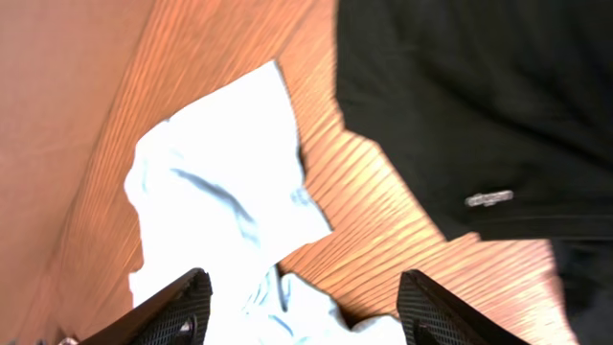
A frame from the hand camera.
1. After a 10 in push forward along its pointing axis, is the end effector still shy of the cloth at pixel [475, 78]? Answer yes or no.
No.
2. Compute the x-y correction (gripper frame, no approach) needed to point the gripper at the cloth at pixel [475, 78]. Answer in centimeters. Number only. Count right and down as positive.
+12.7, -3.9
